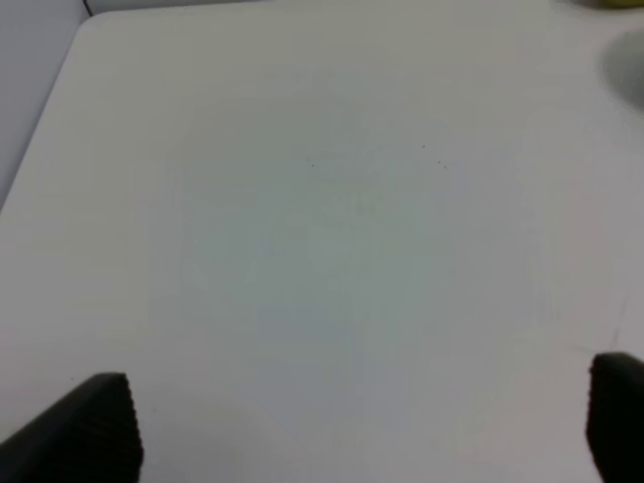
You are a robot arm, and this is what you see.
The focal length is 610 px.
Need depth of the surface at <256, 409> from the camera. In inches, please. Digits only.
12.1
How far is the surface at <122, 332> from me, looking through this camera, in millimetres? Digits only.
342
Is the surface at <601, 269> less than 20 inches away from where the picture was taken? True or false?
true
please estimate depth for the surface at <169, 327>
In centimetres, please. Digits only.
34.1
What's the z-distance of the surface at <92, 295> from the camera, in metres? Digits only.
0.358
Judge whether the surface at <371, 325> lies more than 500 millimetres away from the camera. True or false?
false
